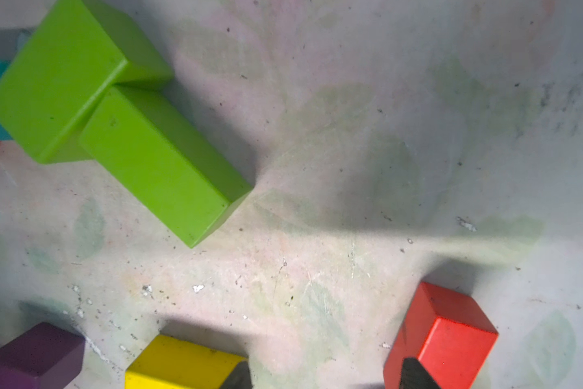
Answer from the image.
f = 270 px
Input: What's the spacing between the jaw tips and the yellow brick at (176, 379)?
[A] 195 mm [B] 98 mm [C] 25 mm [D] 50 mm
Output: [B] 98 mm
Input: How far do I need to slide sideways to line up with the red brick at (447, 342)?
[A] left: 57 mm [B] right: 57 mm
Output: [B] right: 57 mm
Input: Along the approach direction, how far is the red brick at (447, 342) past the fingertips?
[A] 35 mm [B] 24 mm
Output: [B] 24 mm
